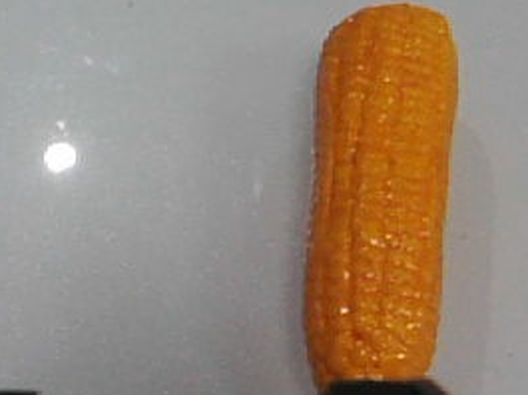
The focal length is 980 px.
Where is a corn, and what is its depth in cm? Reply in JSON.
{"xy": [387, 74], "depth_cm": 29.4}
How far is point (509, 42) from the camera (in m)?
0.348
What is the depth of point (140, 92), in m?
0.357
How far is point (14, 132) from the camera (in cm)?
35.6
